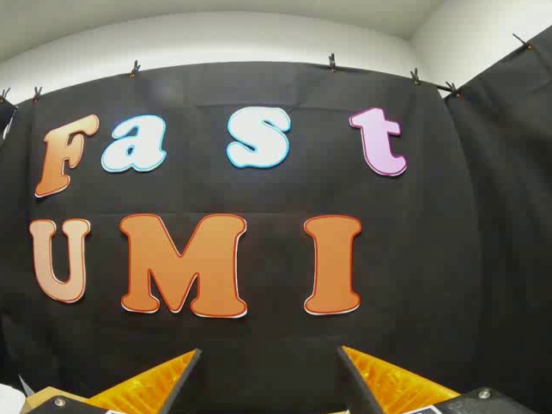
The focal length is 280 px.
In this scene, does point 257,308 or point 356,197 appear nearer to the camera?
point 257,308

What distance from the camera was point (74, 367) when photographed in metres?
0.617

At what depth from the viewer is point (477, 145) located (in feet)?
2.846

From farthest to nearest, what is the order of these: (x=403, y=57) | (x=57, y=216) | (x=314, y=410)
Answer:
(x=403, y=57) → (x=57, y=216) → (x=314, y=410)

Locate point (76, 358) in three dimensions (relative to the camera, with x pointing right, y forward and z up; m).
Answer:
(-0.694, 0.625, -0.577)

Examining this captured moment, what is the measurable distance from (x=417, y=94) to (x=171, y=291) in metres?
1.270

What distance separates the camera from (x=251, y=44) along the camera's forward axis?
4.194 feet

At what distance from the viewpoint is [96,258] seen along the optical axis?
70.5 centimetres

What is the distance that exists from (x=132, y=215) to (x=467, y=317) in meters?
1.170

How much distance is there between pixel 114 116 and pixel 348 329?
1.124 meters

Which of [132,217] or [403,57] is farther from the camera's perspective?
[403,57]

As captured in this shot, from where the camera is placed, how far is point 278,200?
2.586 ft

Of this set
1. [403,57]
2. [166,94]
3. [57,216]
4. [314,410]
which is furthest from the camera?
[403,57]

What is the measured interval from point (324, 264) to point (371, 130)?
55.0 cm

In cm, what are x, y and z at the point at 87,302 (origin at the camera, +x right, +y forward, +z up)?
(-59.5, 67.1, -32.9)

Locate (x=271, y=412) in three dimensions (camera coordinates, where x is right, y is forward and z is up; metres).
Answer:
(-0.007, 0.614, -0.701)

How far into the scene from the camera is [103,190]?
759 millimetres

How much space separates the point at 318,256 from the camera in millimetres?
751

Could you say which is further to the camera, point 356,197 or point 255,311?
point 356,197

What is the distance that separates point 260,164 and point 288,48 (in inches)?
39.52

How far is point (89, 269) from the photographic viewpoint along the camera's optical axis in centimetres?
69.5

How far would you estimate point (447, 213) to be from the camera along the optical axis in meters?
0.839

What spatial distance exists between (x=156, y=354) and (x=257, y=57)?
5.051ft
